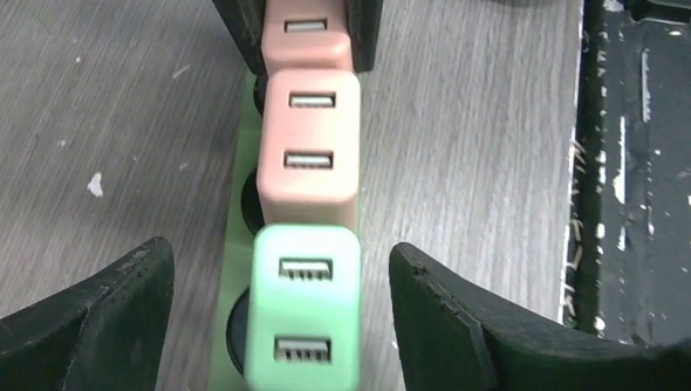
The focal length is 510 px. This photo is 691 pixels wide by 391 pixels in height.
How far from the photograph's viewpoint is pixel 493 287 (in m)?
0.198

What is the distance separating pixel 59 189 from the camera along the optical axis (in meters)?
0.200

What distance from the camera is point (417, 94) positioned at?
0.753 feet

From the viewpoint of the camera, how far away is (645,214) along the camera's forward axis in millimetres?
214

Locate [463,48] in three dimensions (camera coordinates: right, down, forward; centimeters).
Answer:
(5.4, -6.8, 24.0)

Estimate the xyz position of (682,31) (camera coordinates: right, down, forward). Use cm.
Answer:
(15.5, -7.6, 25.1)

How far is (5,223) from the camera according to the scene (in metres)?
0.193

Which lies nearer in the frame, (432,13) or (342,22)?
(342,22)

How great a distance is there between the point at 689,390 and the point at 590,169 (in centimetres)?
19.0

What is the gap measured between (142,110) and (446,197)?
0.449ft

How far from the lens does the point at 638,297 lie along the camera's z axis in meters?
0.200

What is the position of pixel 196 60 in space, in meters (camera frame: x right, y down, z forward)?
(-0.070, -0.063, 0.229)

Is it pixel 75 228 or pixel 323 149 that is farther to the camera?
pixel 75 228

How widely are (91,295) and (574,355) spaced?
8.1 centimetres

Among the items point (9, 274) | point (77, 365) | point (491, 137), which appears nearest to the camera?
point (77, 365)

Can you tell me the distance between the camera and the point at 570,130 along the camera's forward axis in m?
0.227

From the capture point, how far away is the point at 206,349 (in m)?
0.181

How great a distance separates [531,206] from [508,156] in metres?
0.023

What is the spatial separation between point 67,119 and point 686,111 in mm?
271

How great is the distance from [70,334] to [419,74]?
192mm

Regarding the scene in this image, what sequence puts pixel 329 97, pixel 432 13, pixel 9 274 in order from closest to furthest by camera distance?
pixel 329 97
pixel 9 274
pixel 432 13

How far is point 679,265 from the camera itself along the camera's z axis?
0.676 ft

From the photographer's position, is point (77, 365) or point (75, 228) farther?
point (75, 228)
